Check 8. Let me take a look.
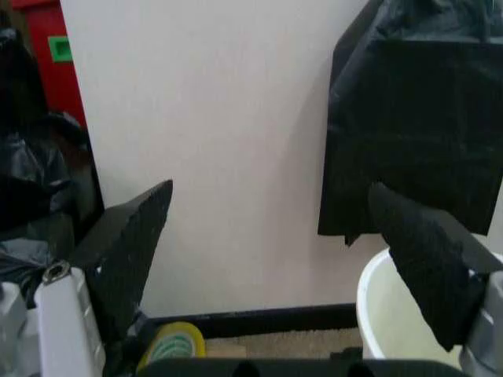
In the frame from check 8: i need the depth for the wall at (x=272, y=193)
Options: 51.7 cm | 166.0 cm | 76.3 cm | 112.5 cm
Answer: 51.7 cm
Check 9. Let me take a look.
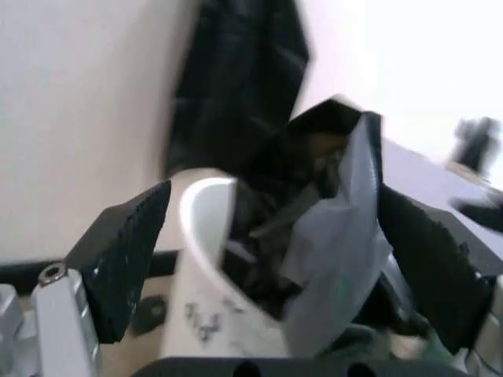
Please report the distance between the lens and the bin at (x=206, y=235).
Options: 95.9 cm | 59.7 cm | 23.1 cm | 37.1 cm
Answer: 37.1 cm
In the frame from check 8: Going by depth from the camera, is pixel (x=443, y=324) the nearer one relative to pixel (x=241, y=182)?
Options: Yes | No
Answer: Yes
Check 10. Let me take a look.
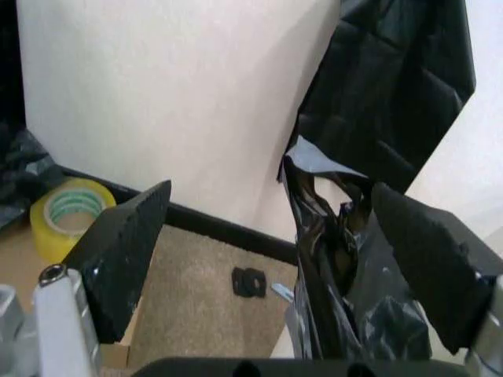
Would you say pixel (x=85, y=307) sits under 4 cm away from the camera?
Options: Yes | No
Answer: No
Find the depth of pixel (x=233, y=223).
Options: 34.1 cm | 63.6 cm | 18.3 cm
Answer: 63.6 cm
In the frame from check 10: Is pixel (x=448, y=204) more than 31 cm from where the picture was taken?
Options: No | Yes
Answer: Yes
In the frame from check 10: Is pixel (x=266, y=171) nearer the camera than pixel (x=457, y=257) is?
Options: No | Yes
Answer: No
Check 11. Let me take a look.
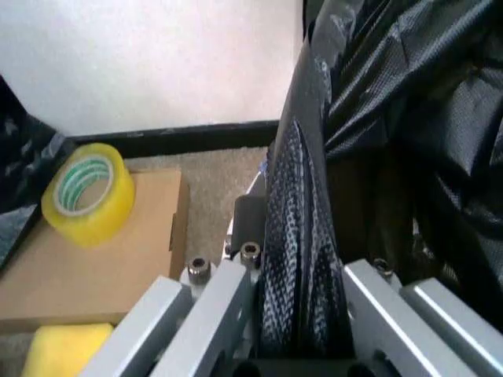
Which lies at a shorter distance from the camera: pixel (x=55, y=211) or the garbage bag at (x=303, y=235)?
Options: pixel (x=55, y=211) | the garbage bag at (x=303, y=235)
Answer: the garbage bag at (x=303, y=235)
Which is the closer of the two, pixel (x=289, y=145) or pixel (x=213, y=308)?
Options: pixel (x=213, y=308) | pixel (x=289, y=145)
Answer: pixel (x=213, y=308)
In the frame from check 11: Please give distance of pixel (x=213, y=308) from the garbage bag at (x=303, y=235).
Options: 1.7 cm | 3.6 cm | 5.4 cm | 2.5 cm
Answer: 3.6 cm
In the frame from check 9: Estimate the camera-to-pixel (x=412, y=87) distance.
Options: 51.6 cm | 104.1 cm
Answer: 104.1 cm
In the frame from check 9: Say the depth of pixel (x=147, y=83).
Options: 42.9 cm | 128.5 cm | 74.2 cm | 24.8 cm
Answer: 42.9 cm
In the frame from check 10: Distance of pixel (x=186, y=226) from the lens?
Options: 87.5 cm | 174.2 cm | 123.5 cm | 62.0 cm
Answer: 62.0 cm
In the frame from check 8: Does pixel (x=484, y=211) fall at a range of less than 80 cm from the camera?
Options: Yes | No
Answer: Yes
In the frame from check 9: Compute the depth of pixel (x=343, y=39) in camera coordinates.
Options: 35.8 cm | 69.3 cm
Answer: 69.3 cm
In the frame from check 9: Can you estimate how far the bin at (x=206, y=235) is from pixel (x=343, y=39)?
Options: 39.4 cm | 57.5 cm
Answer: 57.5 cm
